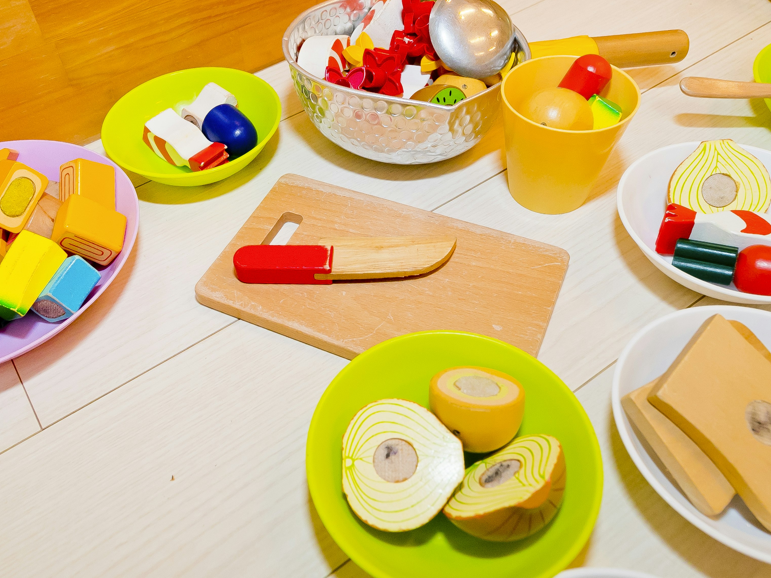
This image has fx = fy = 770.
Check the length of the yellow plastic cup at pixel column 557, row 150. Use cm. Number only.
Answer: 9.8
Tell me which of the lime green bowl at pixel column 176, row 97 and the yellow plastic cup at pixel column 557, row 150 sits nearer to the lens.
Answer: yellow plastic cup
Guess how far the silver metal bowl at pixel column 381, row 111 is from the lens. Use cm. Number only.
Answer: 47.1
